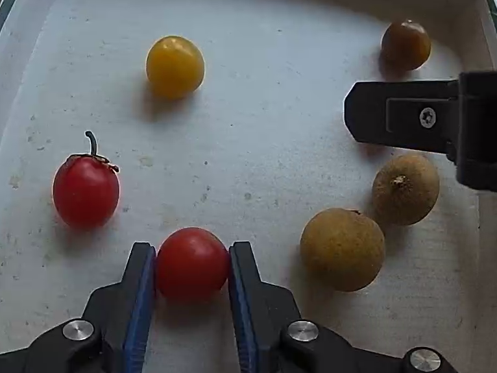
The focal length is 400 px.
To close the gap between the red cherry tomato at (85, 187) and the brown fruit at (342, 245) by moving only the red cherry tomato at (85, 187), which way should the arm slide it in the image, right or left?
right
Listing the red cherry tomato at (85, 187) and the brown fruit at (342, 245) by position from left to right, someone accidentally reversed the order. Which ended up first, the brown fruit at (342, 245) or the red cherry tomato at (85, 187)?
the brown fruit
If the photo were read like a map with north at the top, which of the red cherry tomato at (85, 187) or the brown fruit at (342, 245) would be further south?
the brown fruit
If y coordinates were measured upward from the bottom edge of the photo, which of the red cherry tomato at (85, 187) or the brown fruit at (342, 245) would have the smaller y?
the brown fruit
